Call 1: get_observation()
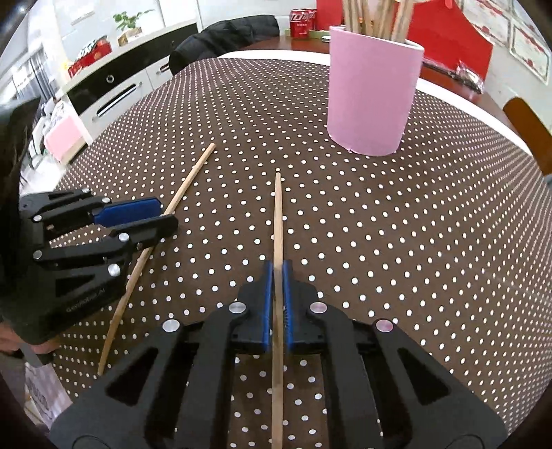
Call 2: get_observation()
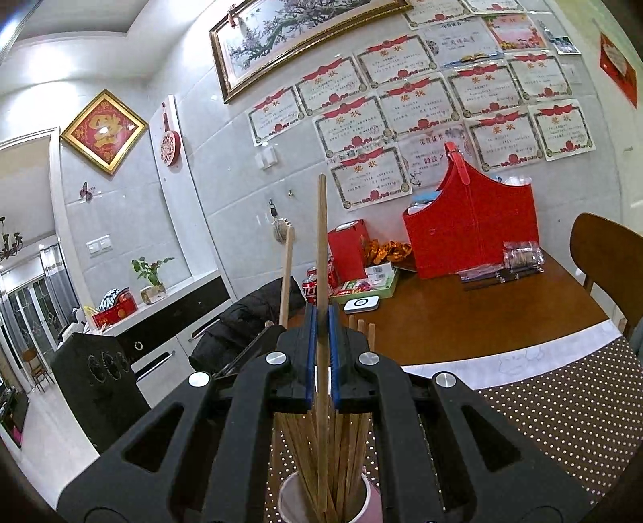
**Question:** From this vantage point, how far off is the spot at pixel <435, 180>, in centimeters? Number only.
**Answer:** 77.0

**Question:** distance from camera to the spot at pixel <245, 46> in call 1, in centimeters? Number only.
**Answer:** 54.7

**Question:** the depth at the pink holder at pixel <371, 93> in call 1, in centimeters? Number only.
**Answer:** 13.3

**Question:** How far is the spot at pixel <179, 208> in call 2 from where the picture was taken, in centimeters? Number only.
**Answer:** 135.1

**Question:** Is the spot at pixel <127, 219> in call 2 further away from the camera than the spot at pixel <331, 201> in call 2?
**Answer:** Yes.

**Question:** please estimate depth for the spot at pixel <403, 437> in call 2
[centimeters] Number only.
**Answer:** 4.6

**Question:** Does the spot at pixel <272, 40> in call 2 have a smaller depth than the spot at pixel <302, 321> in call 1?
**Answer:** No.

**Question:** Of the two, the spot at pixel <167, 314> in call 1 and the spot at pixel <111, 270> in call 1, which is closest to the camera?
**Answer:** spot at pixel <111, 270> in call 1

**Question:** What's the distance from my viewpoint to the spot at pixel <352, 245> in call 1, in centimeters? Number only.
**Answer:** 13.3

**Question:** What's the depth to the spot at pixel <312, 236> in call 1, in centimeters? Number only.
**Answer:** 13.8

